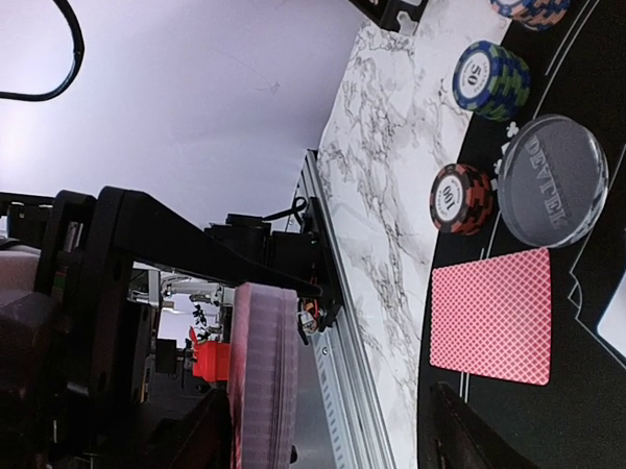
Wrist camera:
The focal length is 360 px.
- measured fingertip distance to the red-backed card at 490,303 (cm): 11.7
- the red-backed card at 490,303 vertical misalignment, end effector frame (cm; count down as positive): 2.6
